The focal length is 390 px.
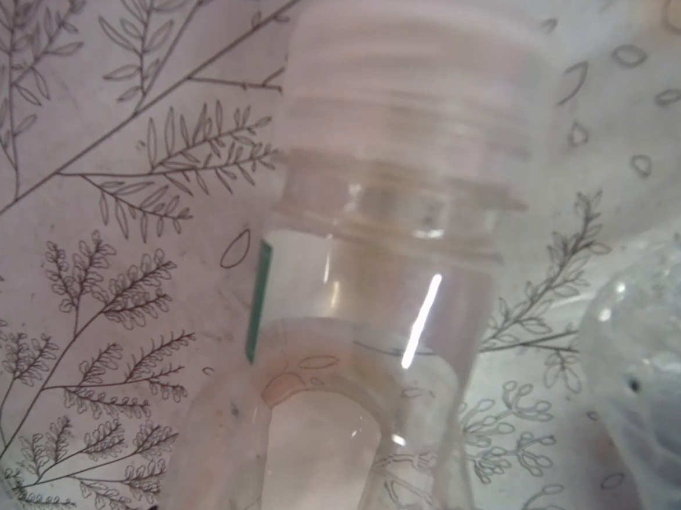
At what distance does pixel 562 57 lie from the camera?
90 mm

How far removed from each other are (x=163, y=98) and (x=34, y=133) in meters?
0.03

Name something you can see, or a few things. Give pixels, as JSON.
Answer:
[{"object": "white cap", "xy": [416, 56]}]

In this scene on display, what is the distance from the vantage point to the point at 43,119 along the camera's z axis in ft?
0.30

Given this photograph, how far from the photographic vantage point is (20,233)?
0.319ft

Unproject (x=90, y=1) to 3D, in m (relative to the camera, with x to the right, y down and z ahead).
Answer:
(-0.055, -0.051, 0.088)

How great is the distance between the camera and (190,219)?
0.10 meters

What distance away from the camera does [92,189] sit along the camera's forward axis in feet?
0.31

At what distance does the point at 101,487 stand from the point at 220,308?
0.237ft

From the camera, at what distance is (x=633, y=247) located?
3.84 inches

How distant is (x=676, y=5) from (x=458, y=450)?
0.10m

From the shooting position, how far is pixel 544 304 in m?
0.10

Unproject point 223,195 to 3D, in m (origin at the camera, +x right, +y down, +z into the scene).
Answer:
(-0.029, -0.013, 0.095)

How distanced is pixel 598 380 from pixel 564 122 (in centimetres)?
6.1

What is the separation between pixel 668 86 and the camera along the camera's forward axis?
9.1 cm
